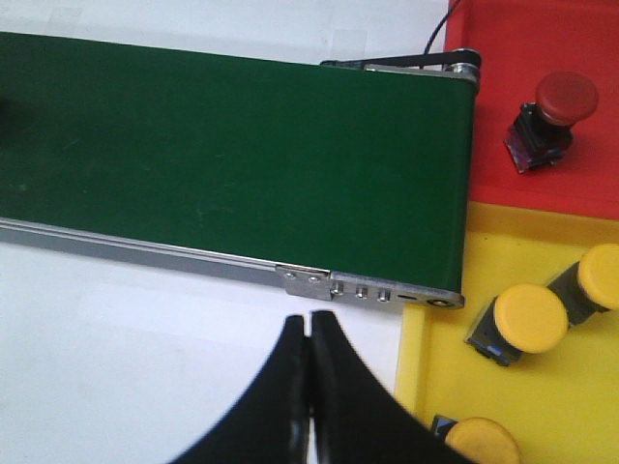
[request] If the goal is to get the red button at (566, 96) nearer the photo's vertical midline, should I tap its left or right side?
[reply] right
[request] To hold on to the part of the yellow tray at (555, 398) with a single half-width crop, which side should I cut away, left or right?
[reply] left
